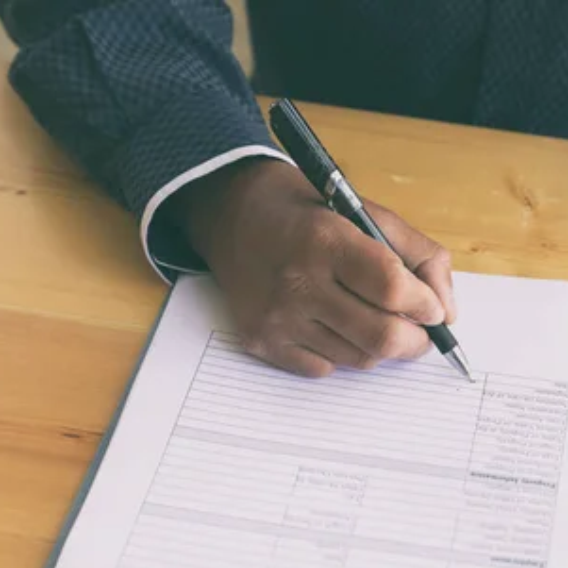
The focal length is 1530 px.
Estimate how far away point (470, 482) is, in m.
0.57
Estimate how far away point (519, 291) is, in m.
0.63
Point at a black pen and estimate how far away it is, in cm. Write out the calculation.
Position in the image: (346, 204)
Opposite edges: (274, 106), (474, 378)
Size in the image = sqrt((474 - 274)**2 + (378 - 106)**2) = 338 px
Real size ~ 13.2 cm
Distance from the camera = focal length * real size / size in the image = 1530 * 13.2 / 338 = 59.8 cm
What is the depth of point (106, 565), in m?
0.54
